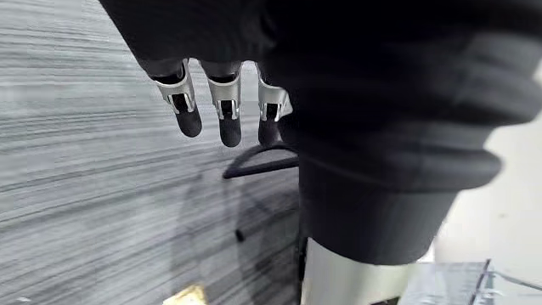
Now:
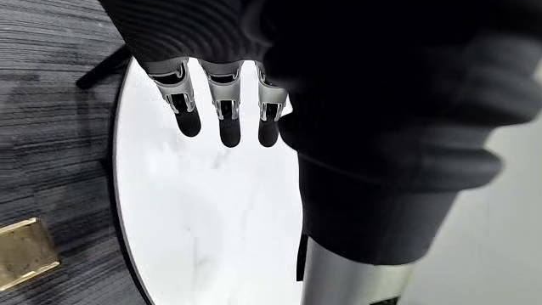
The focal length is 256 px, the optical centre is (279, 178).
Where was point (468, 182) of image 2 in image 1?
on the gripper
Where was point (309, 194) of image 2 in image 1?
on the gripper
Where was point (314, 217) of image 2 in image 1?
on the gripper
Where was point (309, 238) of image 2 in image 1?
on the gripper
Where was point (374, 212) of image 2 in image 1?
on the gripper
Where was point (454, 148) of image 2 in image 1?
on the gripper
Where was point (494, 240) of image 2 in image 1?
out of view
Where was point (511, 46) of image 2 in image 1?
on the gripper
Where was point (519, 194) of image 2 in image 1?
out of view
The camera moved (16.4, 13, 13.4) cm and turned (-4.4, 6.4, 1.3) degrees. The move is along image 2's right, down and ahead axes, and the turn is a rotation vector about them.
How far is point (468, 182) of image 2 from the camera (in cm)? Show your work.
In image 1: it moves with the camera, so can't triangulate
Estimated depth ≈ 5.8 cm
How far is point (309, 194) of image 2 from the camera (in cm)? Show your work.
In image 1: it moves with the camera, so can't triangulate
Estimated depth ≈ 6.6 cm
